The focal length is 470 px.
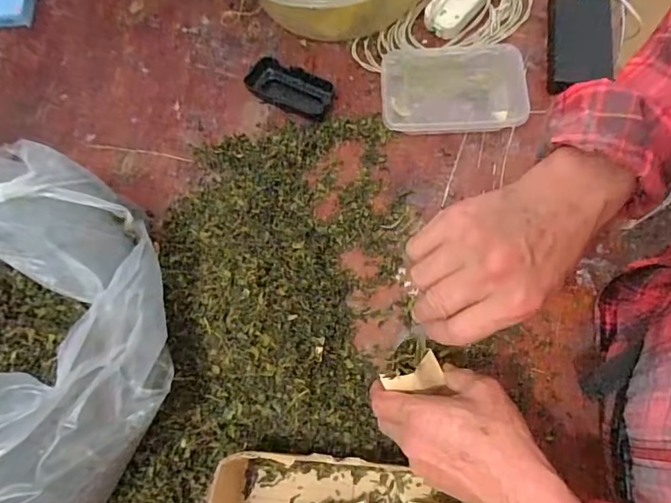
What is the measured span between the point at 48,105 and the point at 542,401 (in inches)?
27.27

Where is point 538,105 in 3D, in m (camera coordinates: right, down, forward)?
(0.252, -0.178, 0.584)

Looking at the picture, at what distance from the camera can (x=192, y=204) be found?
1.870 feet

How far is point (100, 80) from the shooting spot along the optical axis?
67.1cm

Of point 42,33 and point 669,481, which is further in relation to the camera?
point 42,33

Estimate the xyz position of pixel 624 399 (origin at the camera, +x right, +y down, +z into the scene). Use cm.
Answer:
(22.8, 11.7, 34.6)

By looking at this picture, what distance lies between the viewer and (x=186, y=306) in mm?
479

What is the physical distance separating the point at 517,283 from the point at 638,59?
179mm

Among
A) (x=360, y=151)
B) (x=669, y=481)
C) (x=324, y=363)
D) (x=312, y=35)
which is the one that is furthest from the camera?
(x=312, y=35)

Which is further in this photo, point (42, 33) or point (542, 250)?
point (42, 33)

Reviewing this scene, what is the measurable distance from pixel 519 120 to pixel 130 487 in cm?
55.4

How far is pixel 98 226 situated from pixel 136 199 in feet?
0.453

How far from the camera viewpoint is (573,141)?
287 mm

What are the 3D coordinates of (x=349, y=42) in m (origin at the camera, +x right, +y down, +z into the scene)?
(0.022, -0.263, 0.639)

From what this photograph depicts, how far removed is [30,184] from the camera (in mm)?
444

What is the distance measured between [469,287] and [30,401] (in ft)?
0.965

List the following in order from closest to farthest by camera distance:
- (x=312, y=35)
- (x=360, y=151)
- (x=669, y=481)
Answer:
(x=669, y=481), (x=360, y=151), (x=312, y=35)

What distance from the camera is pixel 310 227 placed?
0.550 m

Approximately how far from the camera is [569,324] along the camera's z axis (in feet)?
1.572

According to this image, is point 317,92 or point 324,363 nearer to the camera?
point 324,363

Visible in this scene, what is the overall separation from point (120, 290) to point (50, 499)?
0.162 m

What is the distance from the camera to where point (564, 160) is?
0.298m

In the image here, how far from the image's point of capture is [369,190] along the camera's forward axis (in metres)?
0.563
